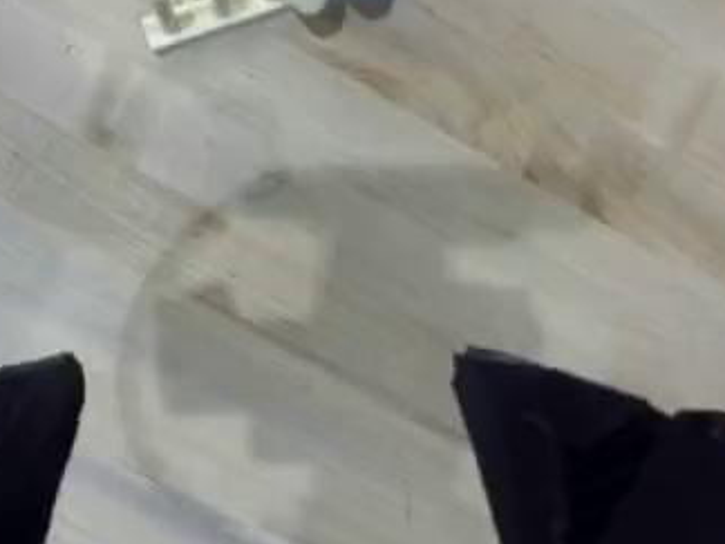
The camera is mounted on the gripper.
From where the picture was taken, the dish rack @ x=209, y=3 is about 15.4 inches away.
The spot at x=162, y=260 appears at a camera distance of 16.2 inches.
Looking through the camera, the spot at x=209, y=54 is about 16.0 inches away.
